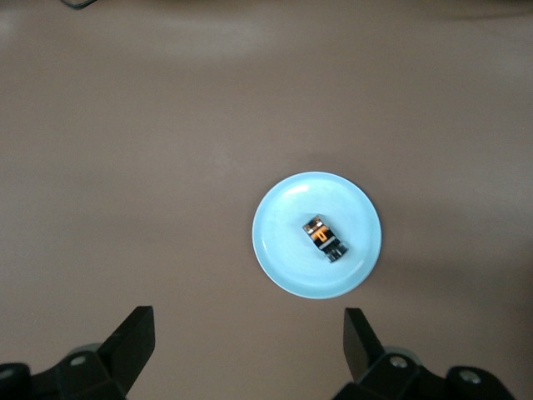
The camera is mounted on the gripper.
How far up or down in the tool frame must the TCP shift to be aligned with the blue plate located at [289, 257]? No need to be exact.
5cm down
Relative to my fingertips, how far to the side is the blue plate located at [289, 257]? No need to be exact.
4cm to the right
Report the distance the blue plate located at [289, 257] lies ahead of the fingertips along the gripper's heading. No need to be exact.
~32cm
